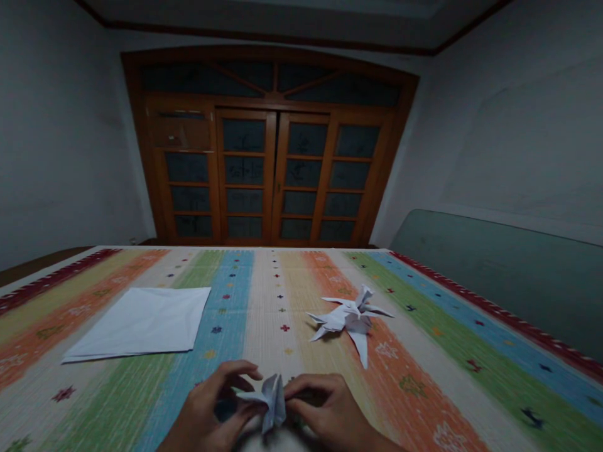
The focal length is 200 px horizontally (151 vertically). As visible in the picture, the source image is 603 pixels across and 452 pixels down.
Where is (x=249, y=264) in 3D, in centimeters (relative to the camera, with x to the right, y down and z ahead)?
(-19.8, 19.4, 71.8)

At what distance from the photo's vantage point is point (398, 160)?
2.193 meters

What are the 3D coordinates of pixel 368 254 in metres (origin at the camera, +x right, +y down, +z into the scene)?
(0.299, 0.175, 0.935)

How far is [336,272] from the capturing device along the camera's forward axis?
731mm

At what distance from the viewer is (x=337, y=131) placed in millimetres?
2004

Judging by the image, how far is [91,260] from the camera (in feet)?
2.080

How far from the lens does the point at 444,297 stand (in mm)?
656

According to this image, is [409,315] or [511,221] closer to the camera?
[409,315]

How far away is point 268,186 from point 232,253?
1488mm

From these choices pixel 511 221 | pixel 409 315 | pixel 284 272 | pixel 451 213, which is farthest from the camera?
pixel 451 213

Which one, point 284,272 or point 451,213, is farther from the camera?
point 451,213

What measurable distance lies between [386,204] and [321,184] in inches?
33.07

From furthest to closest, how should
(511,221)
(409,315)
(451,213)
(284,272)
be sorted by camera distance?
(451,213) → (511,221) → (284,272) → (409,315)

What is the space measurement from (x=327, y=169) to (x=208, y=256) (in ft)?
5.929

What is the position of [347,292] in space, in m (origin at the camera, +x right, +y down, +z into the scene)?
(0.134, 0.265, 0.609)

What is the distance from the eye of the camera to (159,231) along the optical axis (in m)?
2.200

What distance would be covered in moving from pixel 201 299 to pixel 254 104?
210.1 cm

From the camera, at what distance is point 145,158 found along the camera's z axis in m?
1.803

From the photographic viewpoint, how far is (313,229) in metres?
2.543

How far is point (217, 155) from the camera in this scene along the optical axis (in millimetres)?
1906

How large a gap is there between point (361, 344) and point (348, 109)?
7.883 feet

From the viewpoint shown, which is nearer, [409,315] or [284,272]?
[409,315]

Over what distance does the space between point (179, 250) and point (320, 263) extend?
1.952 ft
